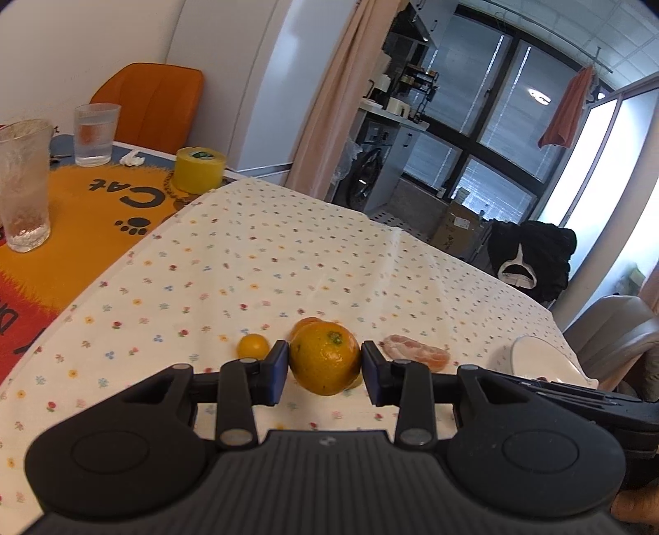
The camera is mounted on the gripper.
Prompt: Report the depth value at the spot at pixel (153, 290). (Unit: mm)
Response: 241 millimeters

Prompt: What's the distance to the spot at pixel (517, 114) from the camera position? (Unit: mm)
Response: 2054 millimeters

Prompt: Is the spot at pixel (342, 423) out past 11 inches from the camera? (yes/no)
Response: No

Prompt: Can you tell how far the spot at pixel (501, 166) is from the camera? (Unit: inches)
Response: 90.6 inches

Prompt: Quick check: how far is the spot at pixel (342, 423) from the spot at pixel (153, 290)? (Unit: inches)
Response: 7.6 inches

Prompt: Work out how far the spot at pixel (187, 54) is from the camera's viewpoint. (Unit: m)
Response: 0.803 meters

